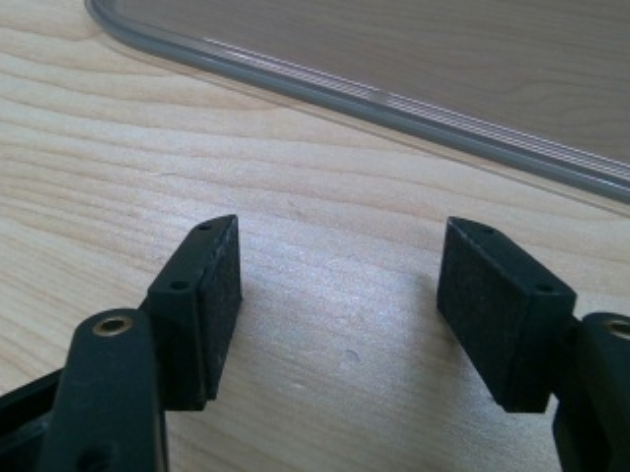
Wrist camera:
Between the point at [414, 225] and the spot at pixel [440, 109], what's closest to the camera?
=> The point at [414, 225]
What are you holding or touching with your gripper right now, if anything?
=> My gripper is open and isn't holding anything.
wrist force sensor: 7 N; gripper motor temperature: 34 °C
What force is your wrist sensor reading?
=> My wrist force sensor is reading 7 N.
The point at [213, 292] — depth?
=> ~3 inches
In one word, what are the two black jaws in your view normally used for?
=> Gripping
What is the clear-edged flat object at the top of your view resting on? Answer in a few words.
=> A light wood-grain surface.
